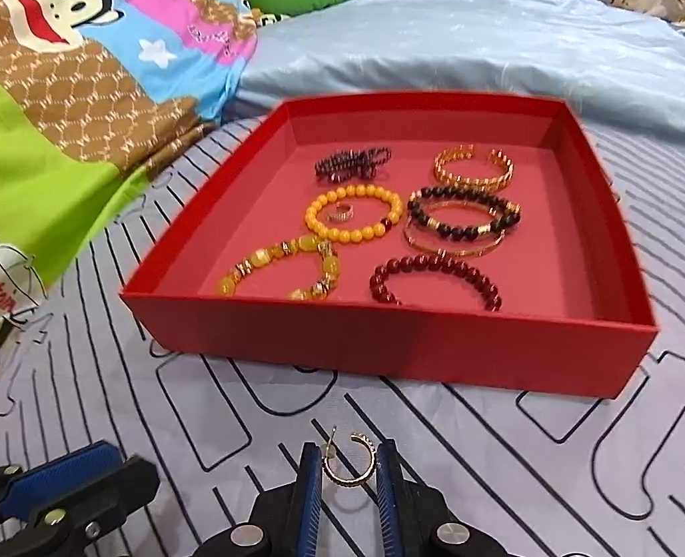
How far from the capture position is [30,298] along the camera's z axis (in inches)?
13.33

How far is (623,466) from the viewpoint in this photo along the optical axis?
0.418 ft

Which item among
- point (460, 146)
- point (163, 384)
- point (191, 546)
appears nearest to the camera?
point (191, 546)

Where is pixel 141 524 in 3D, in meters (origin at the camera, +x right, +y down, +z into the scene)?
(-0.095, 0.108, 0.148)

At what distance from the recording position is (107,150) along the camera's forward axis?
403 millimetres

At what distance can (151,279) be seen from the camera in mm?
207

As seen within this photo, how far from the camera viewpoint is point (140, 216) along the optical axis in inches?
13.65

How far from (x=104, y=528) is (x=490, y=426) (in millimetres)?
151

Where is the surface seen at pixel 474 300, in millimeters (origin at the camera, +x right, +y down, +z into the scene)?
(67, 10, 202)

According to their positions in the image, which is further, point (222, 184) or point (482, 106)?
point (482, 106)

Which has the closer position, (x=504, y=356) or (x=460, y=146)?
(x=504, y=356)

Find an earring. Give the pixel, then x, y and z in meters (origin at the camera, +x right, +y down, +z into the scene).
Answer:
[348,463], at (0.002, 0.075, 0.156)

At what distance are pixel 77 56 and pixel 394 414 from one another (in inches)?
21.28

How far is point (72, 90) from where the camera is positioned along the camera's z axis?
0.388m

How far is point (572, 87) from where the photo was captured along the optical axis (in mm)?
379

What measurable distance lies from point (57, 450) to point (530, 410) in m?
0.253

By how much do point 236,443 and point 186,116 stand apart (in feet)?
1.434

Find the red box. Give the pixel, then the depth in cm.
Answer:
(380, 344), 16.0 cm

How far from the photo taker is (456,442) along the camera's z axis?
153mm
